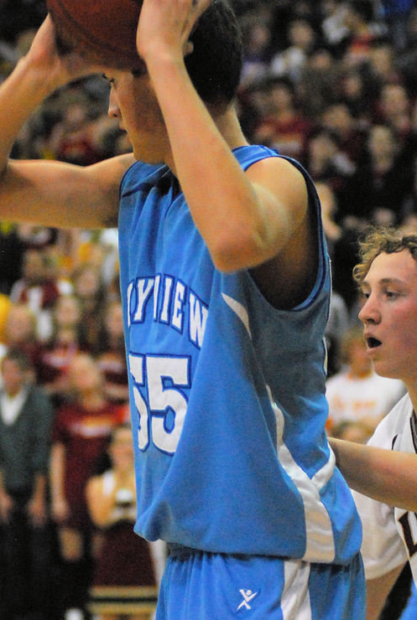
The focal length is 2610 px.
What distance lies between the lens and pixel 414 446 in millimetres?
6106

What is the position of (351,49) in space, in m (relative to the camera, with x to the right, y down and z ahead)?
(1.16, -2.11, 21.04)

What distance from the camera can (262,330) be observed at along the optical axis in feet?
14.5

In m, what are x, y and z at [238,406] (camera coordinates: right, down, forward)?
(0.05, 0.16, 4.35)

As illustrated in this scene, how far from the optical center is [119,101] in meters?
4.55

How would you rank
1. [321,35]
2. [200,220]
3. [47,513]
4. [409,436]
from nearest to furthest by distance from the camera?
[200,220], [409,436], [47,513], [321,35]

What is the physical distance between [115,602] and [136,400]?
9980mm

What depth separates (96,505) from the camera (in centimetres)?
1479

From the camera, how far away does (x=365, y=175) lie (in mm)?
17246

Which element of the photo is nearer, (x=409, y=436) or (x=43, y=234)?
(x=409, y=436)

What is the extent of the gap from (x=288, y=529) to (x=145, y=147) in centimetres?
73

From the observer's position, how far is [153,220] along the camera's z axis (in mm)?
4830

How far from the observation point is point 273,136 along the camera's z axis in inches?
734

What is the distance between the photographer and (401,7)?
2351 cm

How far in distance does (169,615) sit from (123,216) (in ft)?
2.68

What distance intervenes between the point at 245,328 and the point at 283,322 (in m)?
0.07

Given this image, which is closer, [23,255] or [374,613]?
[374,613]

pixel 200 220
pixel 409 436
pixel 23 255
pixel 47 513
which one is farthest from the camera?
pixel 23 255

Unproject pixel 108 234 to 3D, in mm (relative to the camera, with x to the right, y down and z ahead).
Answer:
(-702, -534, 18349)

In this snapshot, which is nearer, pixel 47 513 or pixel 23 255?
pixel 47 513

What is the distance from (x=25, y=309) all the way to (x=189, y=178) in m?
12.5

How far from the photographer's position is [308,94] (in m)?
19.7

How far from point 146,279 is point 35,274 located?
13267 millimetres
